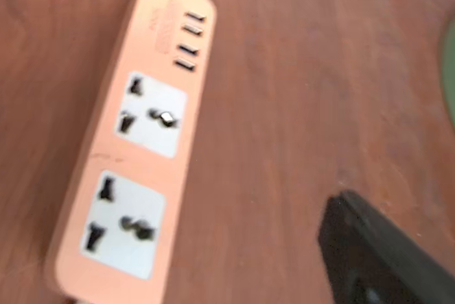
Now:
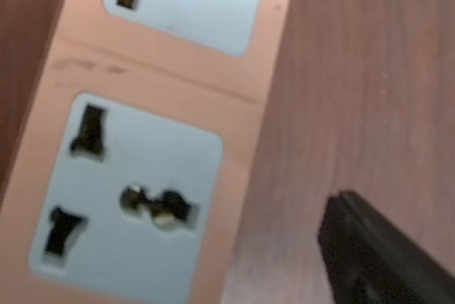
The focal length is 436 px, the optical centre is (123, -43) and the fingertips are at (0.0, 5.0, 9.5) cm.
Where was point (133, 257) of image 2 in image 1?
[127, 252]
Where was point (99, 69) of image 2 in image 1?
[111, 159]
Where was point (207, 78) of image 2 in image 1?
[158, 167]
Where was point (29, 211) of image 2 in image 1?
[80, 224]
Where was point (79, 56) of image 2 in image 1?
[103, 152]
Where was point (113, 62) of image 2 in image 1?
[117, 156]
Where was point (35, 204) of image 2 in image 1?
[83, 221]
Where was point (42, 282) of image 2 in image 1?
[86, 258]
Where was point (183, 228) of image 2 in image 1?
[148, 240]
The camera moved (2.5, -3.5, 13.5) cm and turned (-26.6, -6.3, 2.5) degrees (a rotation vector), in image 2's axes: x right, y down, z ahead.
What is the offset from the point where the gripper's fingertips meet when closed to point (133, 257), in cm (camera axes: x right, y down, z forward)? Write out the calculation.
Match in image 1: (127, 252)
Lens distortion: small
Corrected for the turn = (127, 252) rotated by (26.6, 6.3, -2.5) degrees = (178, 14)
Shift in y = 14 − 257 = -243 px
Pixels from centre = 14 − (-43) = 57 px
Depth = (focal length × move down − pixels from centre × move ahead) ÷ shift = (436 × (-3.5) − 57 × 13.5) ÷ (-243) = (-1526 − 769.5) ÷ (-243) = -2295.5 ÷ (-243) = 9.4 cm
Right of the camera ≈ 0.2 cm
Down from the camera ≈ 6.1 cm
Offset = (right, down, depth) − fingertips = (0.2, 6.1, 9.4) − (0.0, 5.0, 9.5) = (0.2, 1.1, -0.1) cm
Between the fingers? yes
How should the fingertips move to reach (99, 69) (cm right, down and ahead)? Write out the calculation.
Match in image 1: (111, 159)
Lens distortion: small, but non-square pixels can throw off triangulation
Depth by eye ≈ 9.1 cm
Right of the camera = (x − centre x) × depth ÷ focal length = (99 − 123) × 9.1 ÷ 436 = -0.5 cm
Down from the camera = (y − centre y) × depth ÷ focal length = (69 − (-43)) × 9.1 ÷ 436 = 2.3 cm
Offset = (right, down, depth) − fingertips = (-0.5, 2.3, 9.1) − (0.0, 5.0, 9.5) = (-0.5, -2.7, -0.4) cm
Between the fingers? no
